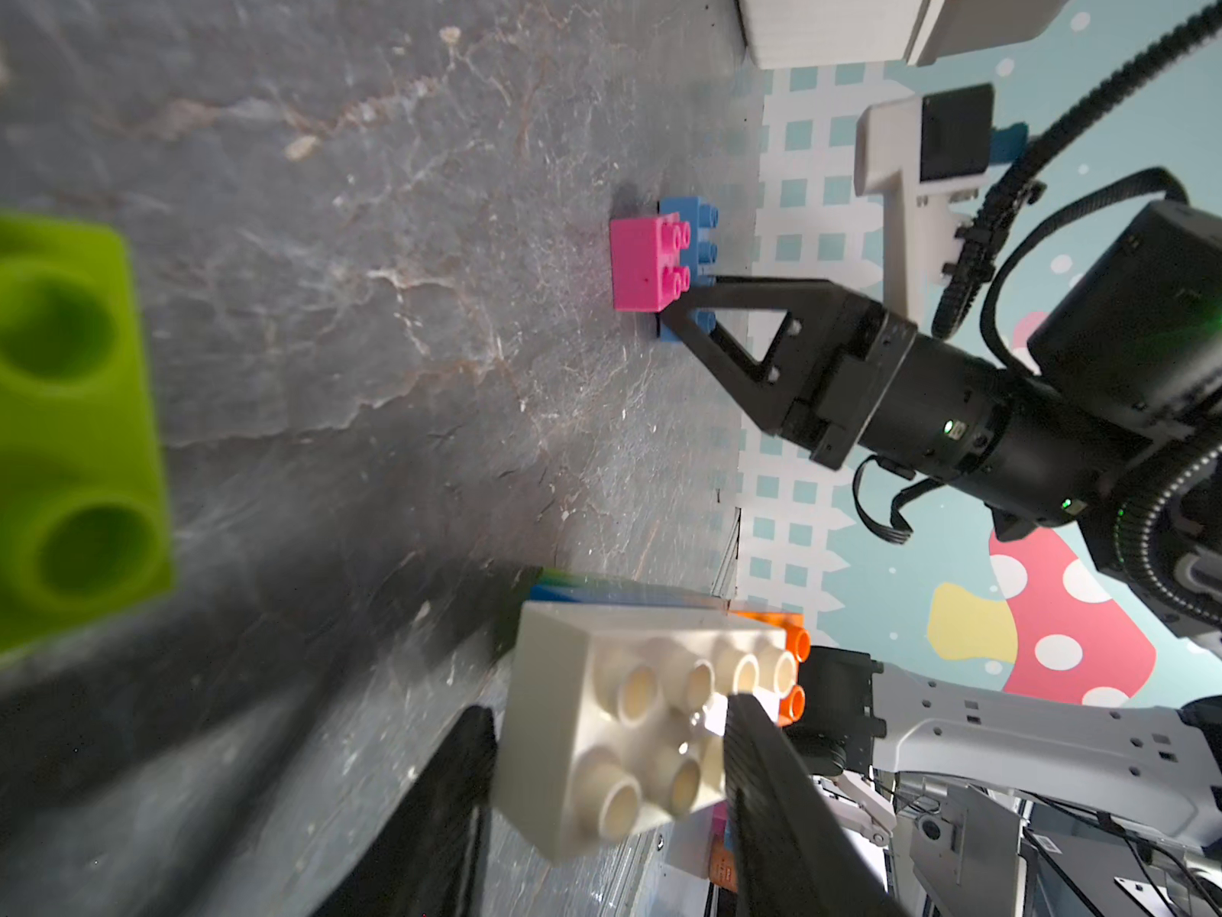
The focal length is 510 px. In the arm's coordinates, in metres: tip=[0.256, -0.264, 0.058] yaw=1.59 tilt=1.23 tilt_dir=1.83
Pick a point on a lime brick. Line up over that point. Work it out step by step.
Lime brick: pixel (7, 443)
Where the gripper would land: (605, 735)
Gap right in the image ≈ -0.057 m
Gap up in the image ≈ 0.063 m
Image right, in the arm's axes = (cos(yaw), sin(yaw)) = (cos(1.59), sin(1.59)) = (-0.019, 1.000)
Image up, in the arm's axes = (-sin(yaw), cos(yaw)) = (-1.000, -0.019)
Move = gap right × image right + gap up × image up = -0.057 × (-0.019, 1.000) + 0.063 × (-1.000, -0.019) = (-0.062, -0.058) m
Target = tip + move = (0.256, -0.264) + (-0.062, -0.058) = (0.194, -0.322) m
Distance to move = √((-0.062)² + (-0.058)²) = 0.085 m
Lined up before the move (within 0.02 m)? 0.085 ≥ 0.02, so no
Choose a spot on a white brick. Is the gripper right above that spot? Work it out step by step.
White brick: pixel (618, 714)
Where the gripper would land: (605, 735)
Gap right in the image ≈ -0.005 m (as if seen from straight overhead; perspective puts the point's pixel right of the landing spot)
Gap up in the image ≈ 0.009 m
Image right, in the arm's axes = (cos(yaw), sin(yaw)) = (cos(1.59), sin(1.59)) = (-0.019, 1.000)
Image up, in the arm's axes = (-sin(yaw), cos(yaw)) = (-1.000, -0.019)
Move = gap right × image right + gap up × image up = -0.005 × (-0.019, 1.000) + 0.009 × (-1.000, -0.019) = (-0.009, -0.005) m
Target = tip + move = (0.256, -0.264) + (-0.009, -0.005) = (0.247, -0.269) m
Distance to move = √((-0.009)² + (-0.005)²) = 0.010 m
Lined up (within 0.02 m)? 0.010 < 0.02, so yes
